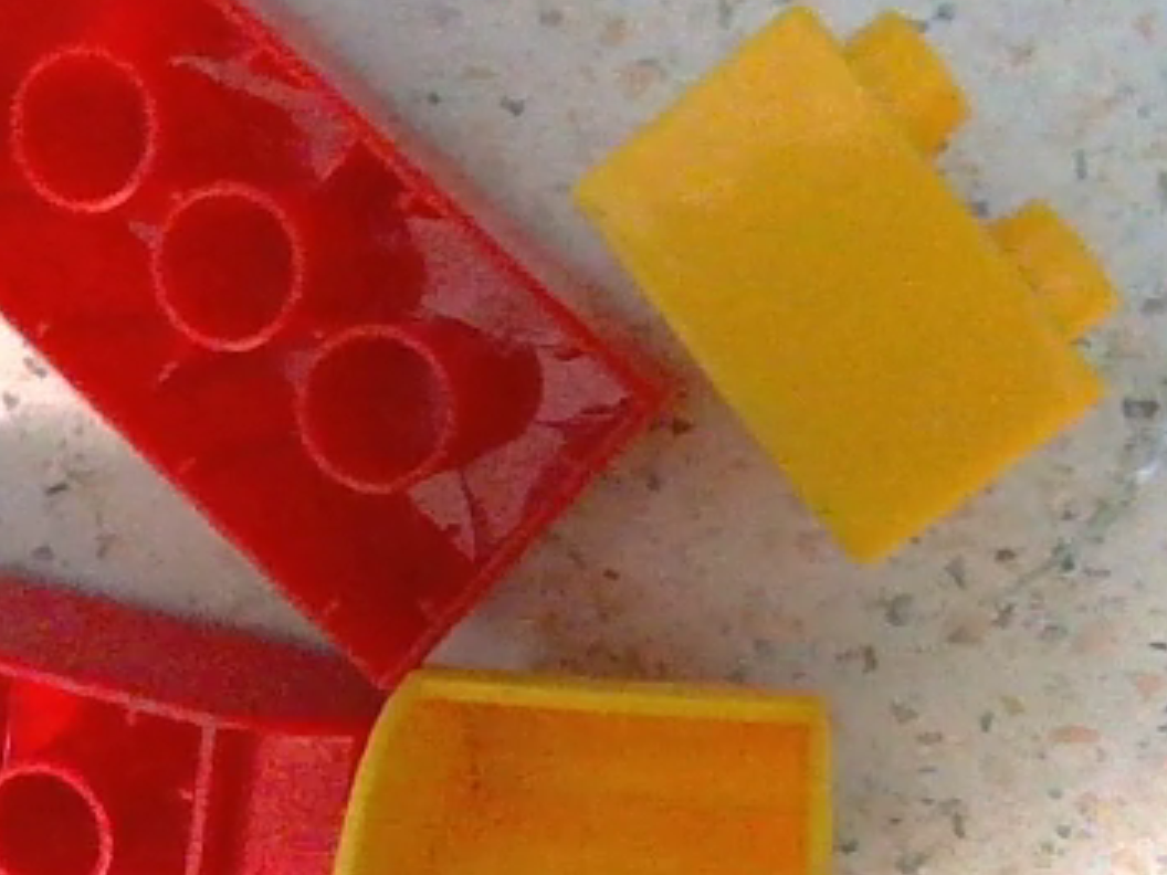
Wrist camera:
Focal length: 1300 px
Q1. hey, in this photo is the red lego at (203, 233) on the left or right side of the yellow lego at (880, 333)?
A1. left

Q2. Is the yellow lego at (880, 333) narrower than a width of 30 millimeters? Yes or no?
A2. yes

